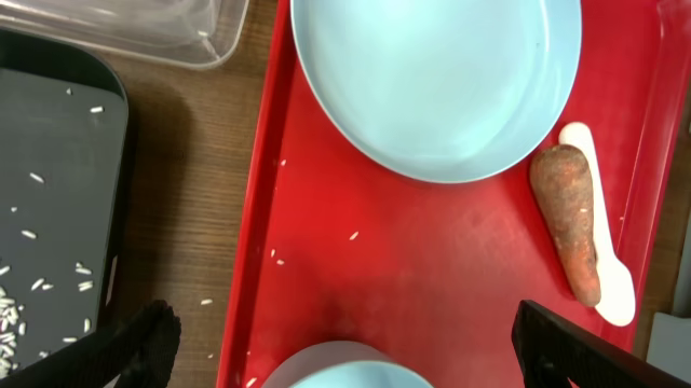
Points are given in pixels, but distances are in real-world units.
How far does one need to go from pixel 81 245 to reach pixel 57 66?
8.6 centimetres

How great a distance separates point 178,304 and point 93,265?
4.7 centimetres

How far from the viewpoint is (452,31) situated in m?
0.218

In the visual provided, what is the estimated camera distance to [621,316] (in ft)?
0.850

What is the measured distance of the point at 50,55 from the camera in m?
0.143

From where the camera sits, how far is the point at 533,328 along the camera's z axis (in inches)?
3.35

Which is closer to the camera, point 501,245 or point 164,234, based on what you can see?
point 164,234

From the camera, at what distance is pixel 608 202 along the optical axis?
26.7 cm

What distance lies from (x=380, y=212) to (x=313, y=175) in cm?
4.8

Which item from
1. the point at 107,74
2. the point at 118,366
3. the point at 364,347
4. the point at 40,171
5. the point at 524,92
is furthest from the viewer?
the point at 524,92

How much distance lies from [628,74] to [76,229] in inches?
14.82

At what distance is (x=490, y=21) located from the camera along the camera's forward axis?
22.4 cm

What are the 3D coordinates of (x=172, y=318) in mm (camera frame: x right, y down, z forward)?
(-47, 33, 94)

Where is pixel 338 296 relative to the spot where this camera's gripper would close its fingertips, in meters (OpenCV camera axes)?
(-0.004, 0.029, 0.120)

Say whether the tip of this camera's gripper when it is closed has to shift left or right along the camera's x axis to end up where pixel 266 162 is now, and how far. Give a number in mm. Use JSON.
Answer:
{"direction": "left", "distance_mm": 42}

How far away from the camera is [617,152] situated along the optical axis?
26.5 centimetres

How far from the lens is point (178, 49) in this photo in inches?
7.04

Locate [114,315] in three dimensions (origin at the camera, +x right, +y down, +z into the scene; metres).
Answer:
(-0.123, 0.064, 0.185)

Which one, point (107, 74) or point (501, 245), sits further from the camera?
point (501, 245)

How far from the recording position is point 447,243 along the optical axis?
23.2 cm

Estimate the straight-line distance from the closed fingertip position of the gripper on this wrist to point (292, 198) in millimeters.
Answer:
116

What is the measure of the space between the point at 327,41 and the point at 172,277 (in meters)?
0.157

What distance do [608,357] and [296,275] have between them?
16.4 centimetres

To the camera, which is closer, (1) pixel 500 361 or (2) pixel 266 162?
(2) pixel 266 162

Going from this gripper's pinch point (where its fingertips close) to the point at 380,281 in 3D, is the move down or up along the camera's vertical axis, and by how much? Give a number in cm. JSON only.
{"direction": "down", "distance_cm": 2.1}

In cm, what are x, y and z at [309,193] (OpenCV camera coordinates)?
(-2.1, -0.1, 20.5)

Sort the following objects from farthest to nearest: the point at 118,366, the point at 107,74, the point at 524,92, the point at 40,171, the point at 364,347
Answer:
the point at 524,92 > the point at 364,347 > the point at 40,171 > the point at 107,74 > the point at 118,366
